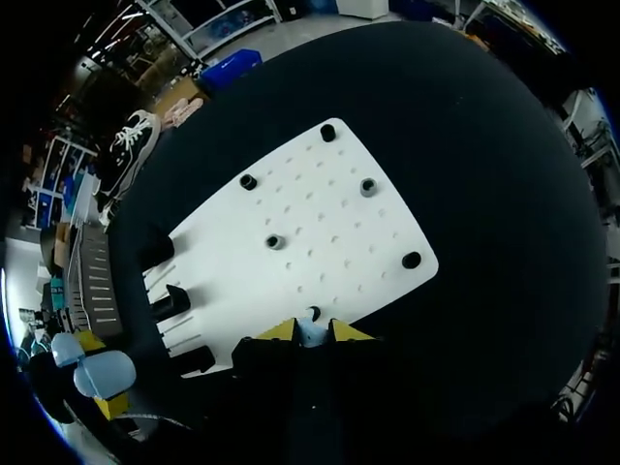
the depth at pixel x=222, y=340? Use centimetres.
16.2 centimetres
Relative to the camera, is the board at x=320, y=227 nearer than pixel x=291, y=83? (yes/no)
yes
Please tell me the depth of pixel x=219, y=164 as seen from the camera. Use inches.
7.7 inches
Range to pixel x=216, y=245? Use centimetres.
17.4 centimetres
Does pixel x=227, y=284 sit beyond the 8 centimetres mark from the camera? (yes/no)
yes
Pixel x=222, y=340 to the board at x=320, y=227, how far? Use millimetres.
138 millimetres
